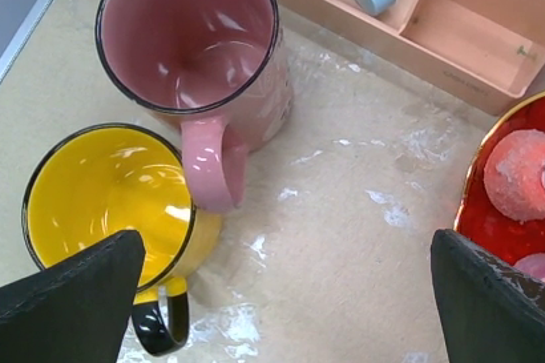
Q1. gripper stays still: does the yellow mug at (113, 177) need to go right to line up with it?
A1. Yes.

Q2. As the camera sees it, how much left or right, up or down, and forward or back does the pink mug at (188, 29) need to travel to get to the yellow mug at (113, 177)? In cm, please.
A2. Left 5.0cm; down 8.9cm; forward 1.2cm.

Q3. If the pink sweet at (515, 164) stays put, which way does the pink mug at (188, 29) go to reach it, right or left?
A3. Right.

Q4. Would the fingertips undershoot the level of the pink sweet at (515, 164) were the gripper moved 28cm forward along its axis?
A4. No.

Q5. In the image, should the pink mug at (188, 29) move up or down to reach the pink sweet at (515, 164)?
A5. Down.

